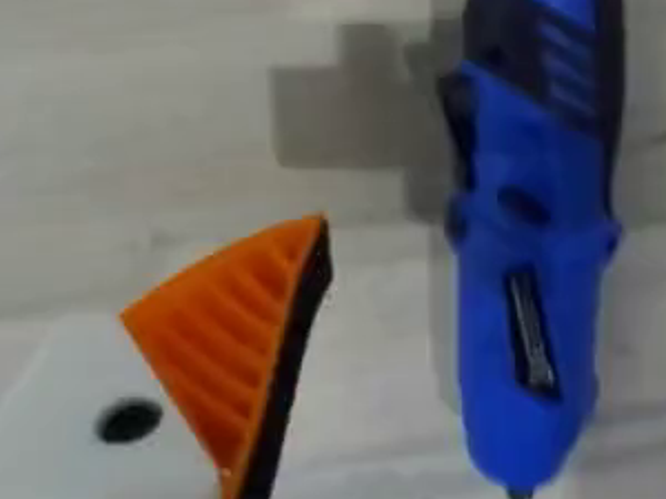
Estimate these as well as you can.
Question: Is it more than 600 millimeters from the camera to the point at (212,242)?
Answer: nope

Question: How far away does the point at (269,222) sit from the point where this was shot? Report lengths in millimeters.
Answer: Estimated at 290 millimeters.

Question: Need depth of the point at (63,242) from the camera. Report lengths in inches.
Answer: Maybe 11.9 inches.

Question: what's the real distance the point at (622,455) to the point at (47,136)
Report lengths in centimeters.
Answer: I get 24.6 centimeters.

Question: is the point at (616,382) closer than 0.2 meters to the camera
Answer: nope

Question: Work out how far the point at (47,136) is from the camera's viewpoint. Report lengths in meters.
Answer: Its depth is about 0.284 meters.

